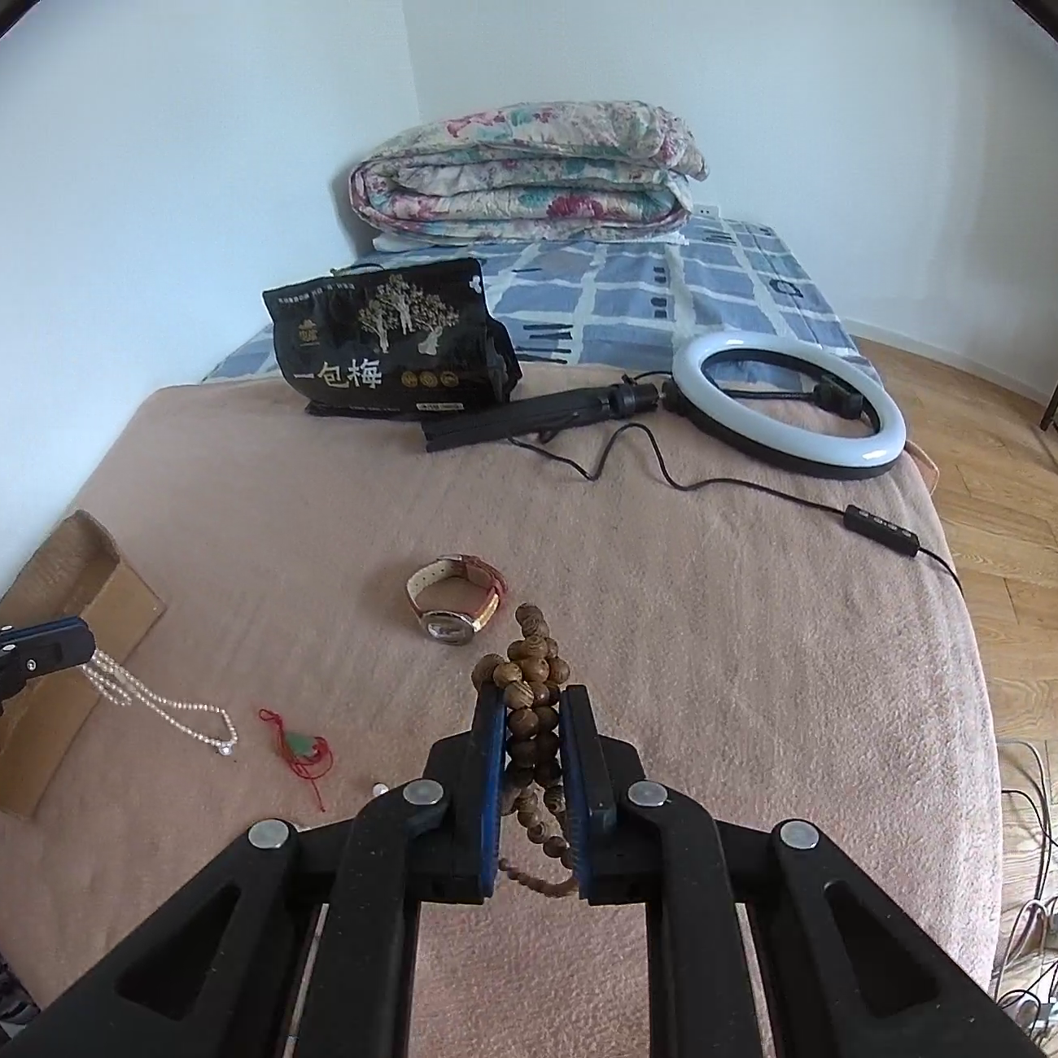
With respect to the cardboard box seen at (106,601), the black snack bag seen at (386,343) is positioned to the right in the frame.
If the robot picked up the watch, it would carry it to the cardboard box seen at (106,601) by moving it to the left in the frame.
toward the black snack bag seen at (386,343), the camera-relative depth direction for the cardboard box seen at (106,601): farther
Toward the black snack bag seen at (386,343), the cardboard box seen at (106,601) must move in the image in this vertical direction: up.
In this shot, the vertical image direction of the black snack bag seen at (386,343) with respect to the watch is up.
